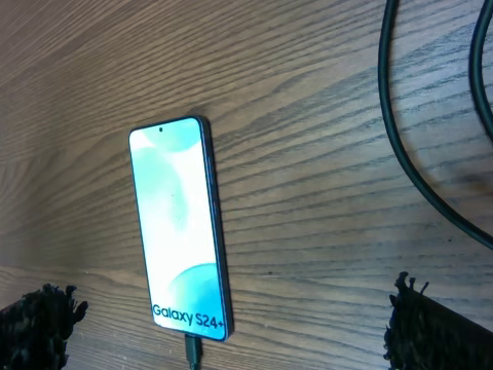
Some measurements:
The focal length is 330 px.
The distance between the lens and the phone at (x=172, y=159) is 23.8 centimetres.
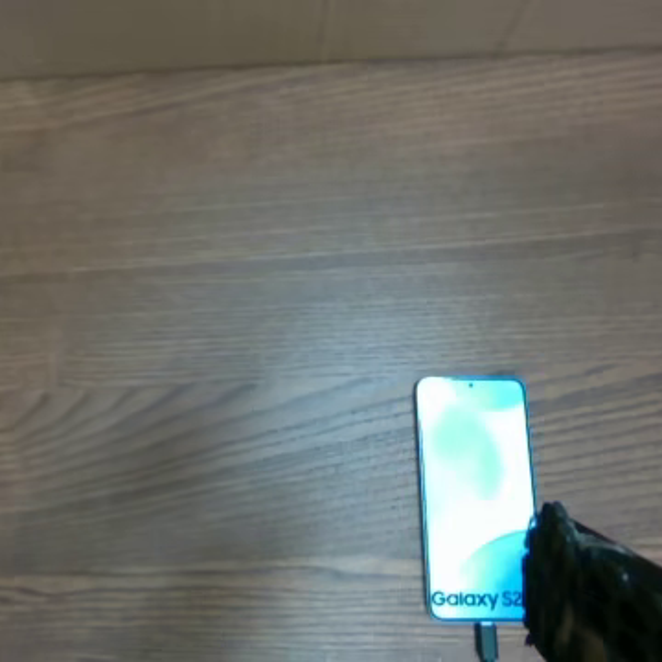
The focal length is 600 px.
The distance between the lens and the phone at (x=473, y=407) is 41.1 centimetres.
